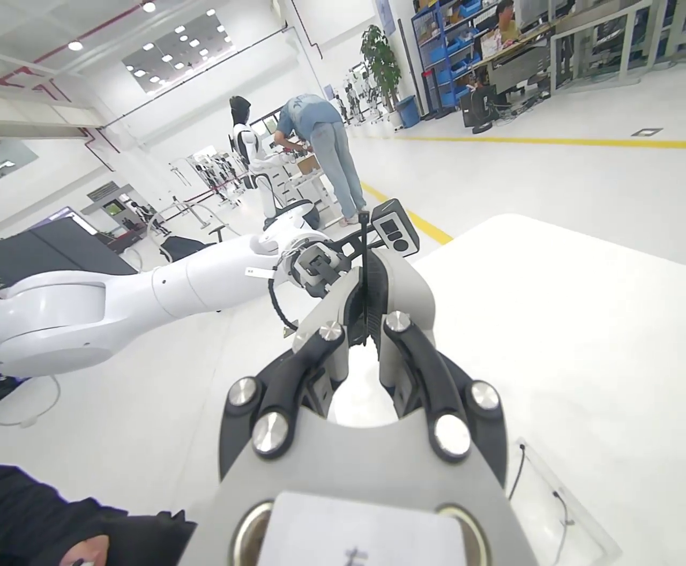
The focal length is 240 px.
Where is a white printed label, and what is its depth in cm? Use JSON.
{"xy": [364, 530], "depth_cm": 4.5}
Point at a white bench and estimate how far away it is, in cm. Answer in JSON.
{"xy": [537, 321], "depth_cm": 39.0}
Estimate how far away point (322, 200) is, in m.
2.931
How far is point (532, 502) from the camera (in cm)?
25.1
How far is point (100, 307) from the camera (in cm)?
32.2
